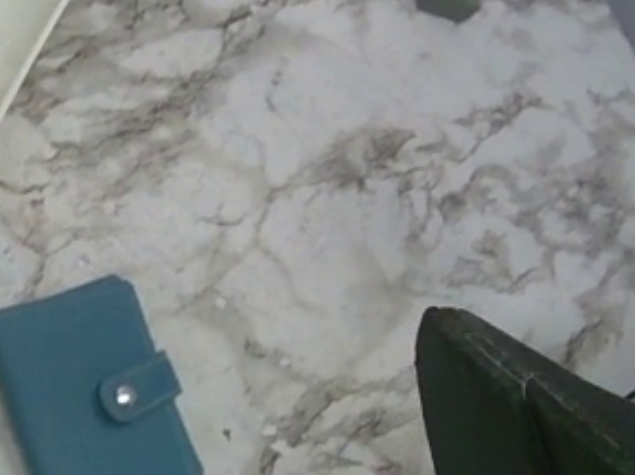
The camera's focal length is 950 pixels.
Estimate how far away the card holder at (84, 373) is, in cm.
41.9
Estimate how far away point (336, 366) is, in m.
0.504
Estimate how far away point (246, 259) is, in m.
0.501
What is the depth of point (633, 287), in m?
0.657
